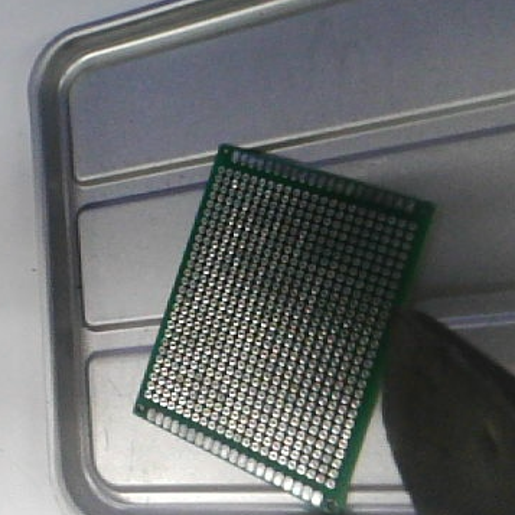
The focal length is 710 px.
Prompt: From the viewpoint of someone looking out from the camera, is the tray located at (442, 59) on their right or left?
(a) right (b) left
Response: a

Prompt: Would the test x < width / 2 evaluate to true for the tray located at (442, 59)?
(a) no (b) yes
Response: a

